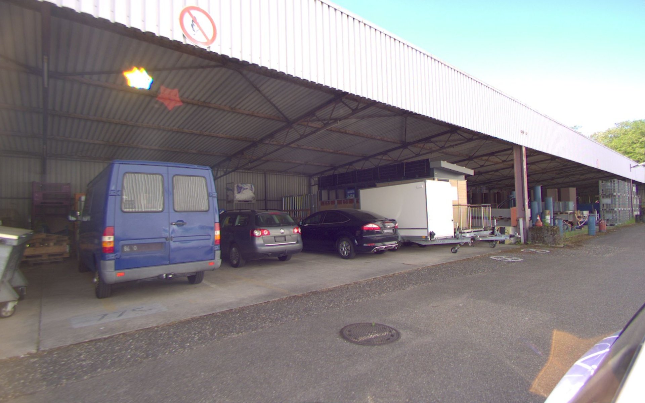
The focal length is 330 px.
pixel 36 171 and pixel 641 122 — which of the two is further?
pixel 641 122

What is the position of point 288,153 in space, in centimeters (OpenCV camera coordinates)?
(-170, -237, 1873)

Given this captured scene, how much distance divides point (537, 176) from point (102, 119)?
42.7m

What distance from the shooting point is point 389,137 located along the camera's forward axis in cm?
1720

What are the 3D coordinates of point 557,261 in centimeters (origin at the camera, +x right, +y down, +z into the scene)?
(640, 165, 894)

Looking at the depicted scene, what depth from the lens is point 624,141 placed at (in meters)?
56.9

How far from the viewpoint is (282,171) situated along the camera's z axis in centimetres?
2292

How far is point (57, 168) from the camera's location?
50.1 ft

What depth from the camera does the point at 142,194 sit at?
7403mm

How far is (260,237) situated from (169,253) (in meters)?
2.97

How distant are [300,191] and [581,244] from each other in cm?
1619

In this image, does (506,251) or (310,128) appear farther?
(310,128)

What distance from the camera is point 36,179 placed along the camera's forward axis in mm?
14815

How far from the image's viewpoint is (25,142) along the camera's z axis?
529 inches

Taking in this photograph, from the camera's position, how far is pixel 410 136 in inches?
686

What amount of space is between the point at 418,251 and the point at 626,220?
82.6 ft

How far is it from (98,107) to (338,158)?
13.0 metres

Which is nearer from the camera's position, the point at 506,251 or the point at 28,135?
the point at 506,251

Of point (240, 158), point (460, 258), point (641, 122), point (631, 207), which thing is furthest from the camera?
point (641, 122)

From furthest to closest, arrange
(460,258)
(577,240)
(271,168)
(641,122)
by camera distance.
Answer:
(641,122), (271,168), (577,240), (460,258)

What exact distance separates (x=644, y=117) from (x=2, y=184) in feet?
262

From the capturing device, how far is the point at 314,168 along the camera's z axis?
23.3 meters

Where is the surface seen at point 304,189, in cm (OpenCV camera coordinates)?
(-101, -57, 2422)
